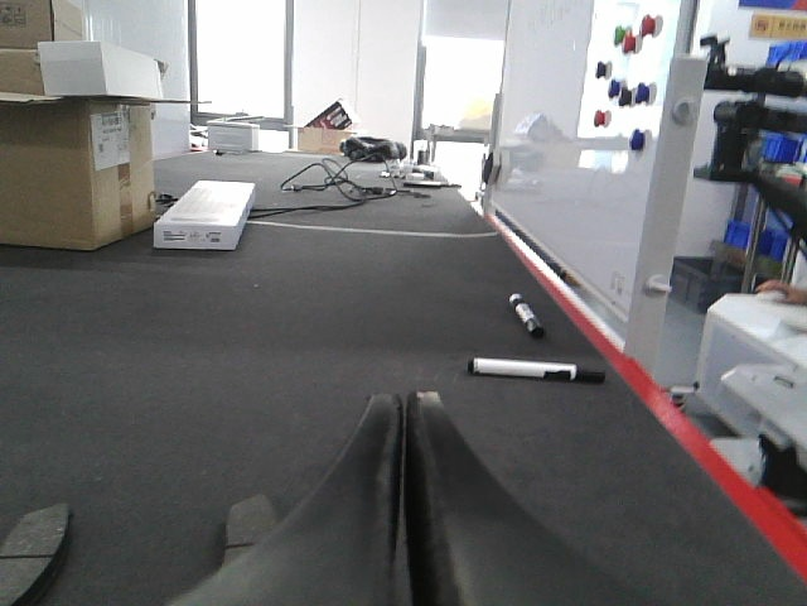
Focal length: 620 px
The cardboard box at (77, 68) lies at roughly 0.925 m from the camera.
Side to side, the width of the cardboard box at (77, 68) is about 0.079 m.
